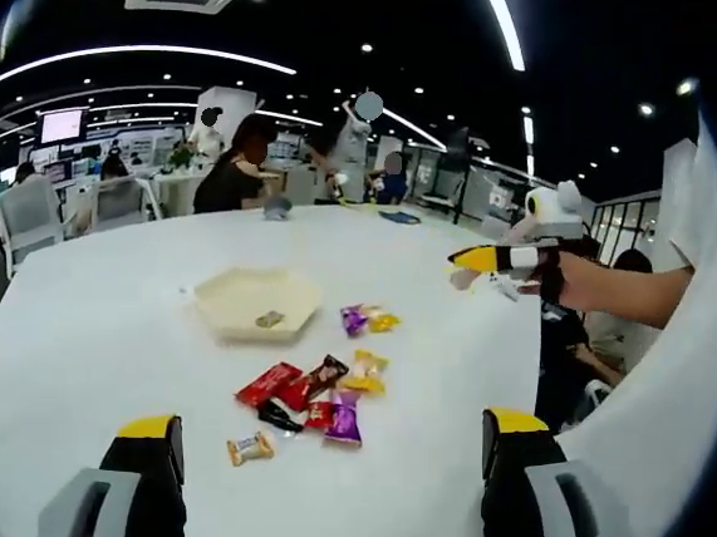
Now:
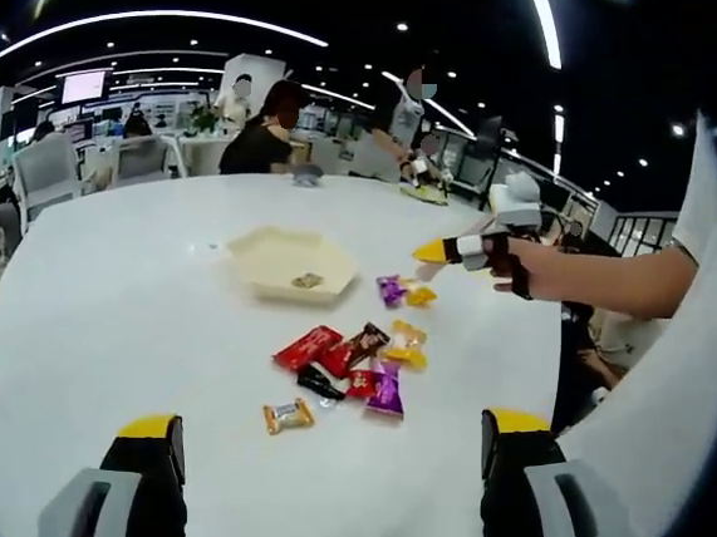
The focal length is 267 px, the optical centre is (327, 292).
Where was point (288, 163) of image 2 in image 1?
[259, 197]
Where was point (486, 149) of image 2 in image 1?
[457, 161]
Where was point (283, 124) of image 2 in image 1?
[250, 160]
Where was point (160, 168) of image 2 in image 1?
[137, 208]
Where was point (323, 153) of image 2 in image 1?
[298, 181]
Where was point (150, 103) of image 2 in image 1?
[127, 139]
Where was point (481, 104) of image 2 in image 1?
[450, 117]
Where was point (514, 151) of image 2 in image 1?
[487, 158]
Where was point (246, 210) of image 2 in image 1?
[216, 250]
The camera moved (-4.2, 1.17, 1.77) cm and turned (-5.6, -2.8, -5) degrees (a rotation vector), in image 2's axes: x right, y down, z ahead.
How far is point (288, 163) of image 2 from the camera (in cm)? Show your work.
In image 1: (259, 197)
Lens distortion: too large to triangulate
Depth by eye ≈ 109.4 cm
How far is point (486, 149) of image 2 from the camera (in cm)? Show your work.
In image 1: (457, 161)
Lens distortion: too large to triangulate
Depth by eye ≈ 165.8 cm
